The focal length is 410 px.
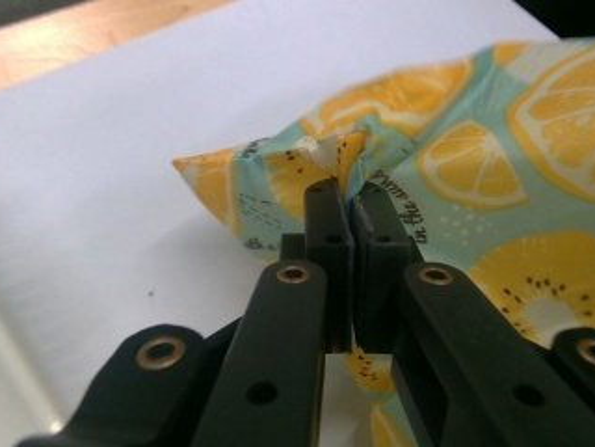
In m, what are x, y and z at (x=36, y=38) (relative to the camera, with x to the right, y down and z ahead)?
(-0.157, -0.111, 0.248)

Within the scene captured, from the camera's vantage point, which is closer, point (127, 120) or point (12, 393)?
point (12, 393)

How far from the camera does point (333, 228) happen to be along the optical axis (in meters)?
0.093

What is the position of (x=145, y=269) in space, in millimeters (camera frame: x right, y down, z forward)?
(-66, 20, 179)

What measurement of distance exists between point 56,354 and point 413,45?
0.905 feet

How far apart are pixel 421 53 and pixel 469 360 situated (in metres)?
0.268

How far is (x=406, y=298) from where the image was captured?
75mm

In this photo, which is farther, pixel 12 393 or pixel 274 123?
pixel 274 123

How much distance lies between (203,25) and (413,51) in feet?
0.463

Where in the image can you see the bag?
[343, 155]

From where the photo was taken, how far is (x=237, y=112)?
0.226m

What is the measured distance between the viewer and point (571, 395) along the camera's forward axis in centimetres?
4.9

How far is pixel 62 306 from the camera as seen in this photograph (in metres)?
0.167

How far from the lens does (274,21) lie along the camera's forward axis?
26.4cm

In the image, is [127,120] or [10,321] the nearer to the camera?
[10,321]

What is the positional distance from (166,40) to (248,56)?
4.8cm

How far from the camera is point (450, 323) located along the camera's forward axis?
63mm

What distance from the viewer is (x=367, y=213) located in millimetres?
99
